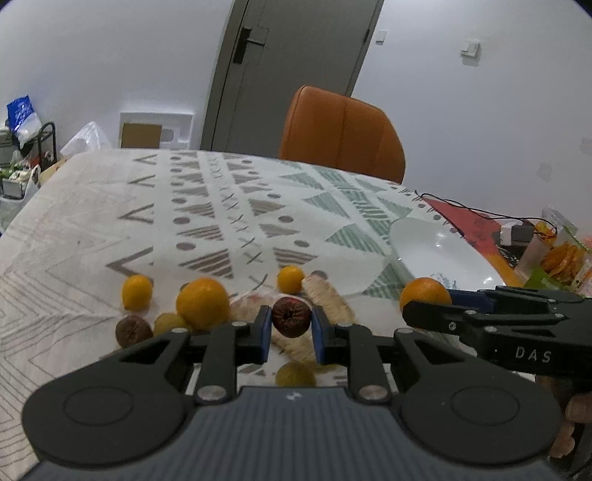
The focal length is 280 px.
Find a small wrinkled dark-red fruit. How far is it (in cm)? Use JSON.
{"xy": [291, 316], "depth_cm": 14.2}
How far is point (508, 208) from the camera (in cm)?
74.6
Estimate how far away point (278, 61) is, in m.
1.352
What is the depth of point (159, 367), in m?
0.066
